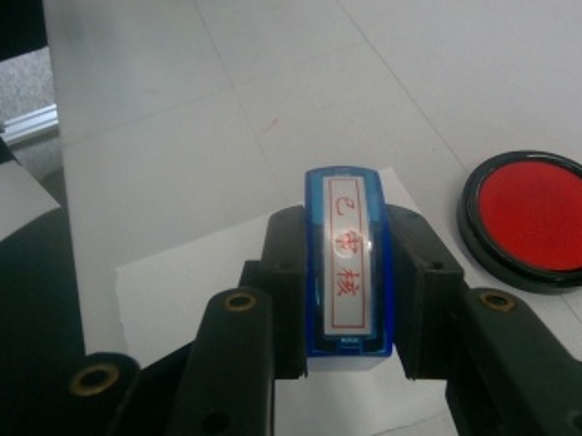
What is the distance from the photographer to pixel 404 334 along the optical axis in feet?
0.27

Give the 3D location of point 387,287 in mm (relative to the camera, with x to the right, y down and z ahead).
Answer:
(22, 16, 88)

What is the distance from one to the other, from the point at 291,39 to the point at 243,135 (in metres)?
0.08

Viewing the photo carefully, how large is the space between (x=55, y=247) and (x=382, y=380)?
19.2cm

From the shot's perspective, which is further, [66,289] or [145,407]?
[66,289]

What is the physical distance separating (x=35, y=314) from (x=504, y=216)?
0.23 m

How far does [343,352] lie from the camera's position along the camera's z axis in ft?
0.29

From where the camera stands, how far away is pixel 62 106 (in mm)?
253

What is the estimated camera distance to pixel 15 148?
1.22 metres

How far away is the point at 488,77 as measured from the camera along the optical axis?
0.23 m

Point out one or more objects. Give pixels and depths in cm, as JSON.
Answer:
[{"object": "table", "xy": [508, 81], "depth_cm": 22.6}, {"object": "blue stamp", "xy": [345, 263], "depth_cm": 8.9}, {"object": "paper", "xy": [187, 292], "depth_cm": 18.5}]

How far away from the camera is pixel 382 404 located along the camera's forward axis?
0.15 m

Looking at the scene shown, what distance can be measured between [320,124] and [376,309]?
15.5 cm

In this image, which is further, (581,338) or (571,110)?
(571,110)

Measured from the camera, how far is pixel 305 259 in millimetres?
81

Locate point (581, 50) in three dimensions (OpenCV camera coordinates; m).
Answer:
(0.176, -0.102, 0.231)

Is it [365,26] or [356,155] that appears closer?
[356,155]

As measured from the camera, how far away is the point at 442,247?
0.08m
